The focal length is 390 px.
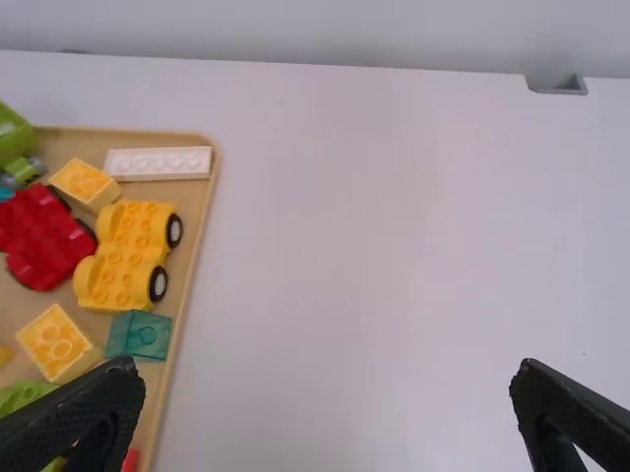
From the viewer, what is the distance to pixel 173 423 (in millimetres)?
265

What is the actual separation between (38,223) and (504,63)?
0.514 metres

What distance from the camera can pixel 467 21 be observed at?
420mm

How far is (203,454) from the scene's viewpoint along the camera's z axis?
0.840 feet

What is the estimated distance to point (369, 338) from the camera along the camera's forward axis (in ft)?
0.969

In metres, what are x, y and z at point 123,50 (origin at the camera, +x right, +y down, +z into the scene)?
(-0.248, -0.235, 0.471)

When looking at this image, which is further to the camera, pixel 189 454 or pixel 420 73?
pixel 420 73

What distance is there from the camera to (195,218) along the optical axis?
13.41 inches

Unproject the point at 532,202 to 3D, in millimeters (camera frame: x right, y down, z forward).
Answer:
(195, -35, 358)

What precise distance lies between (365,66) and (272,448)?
426 mm

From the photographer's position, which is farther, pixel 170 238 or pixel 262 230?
pixel 262 230

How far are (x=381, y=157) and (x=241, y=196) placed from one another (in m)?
0.141

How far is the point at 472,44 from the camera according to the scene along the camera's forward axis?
1.448 ft

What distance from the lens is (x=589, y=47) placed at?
0.437 meters

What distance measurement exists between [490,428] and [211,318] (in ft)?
0.720

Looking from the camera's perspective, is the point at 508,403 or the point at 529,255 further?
the point at 529,255

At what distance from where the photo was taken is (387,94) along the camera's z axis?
0.423 metres
